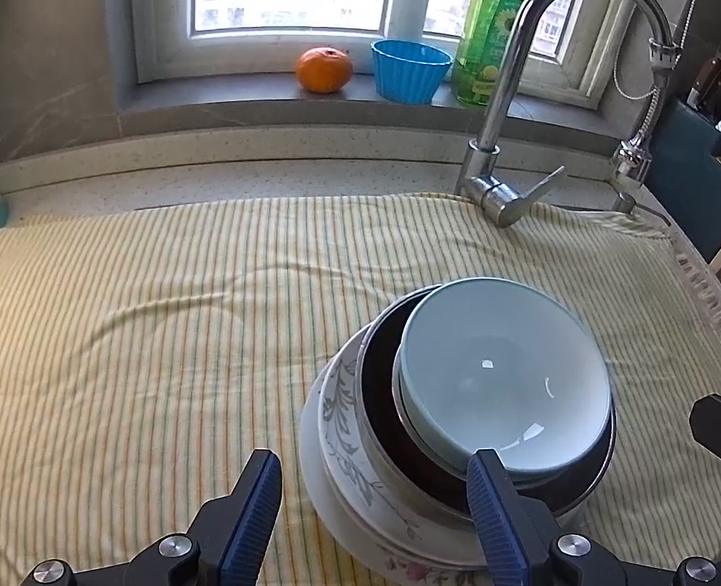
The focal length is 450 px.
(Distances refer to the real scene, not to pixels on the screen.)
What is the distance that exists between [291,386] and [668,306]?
1.415 ft

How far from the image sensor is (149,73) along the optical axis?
56.6 cm

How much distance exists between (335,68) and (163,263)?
0.33 meters

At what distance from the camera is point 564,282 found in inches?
17.24

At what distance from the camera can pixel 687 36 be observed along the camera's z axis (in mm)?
474

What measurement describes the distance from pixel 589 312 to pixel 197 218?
41.4 centimetres

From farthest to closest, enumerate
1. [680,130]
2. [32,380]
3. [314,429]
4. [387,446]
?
[680,130]
[32,380]
[314,429]
[387,446]

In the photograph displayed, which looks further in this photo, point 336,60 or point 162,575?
point 336,60

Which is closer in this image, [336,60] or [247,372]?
[247,372]

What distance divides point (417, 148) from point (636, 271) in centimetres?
33.9

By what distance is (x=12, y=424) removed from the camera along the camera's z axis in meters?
0.26

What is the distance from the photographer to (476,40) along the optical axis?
21.35 inches

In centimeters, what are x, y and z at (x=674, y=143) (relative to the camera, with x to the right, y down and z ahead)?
(51.4, -26.7, 58.1)

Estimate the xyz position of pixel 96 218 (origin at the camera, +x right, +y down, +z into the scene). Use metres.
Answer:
(-0.291, -0.089, 0.431)

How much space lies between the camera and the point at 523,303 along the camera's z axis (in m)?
0.23

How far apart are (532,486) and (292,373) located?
203 mm

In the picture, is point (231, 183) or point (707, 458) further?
point (231, 183)

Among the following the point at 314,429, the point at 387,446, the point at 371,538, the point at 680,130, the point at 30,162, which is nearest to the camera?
the point at 387,446

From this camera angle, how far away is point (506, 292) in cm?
23.3

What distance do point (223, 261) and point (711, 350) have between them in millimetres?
539

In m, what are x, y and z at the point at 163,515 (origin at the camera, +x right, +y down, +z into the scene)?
(-0.129, 0.139, 0.241)

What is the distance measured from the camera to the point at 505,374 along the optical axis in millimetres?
212

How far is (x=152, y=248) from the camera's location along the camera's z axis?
0.40 meters
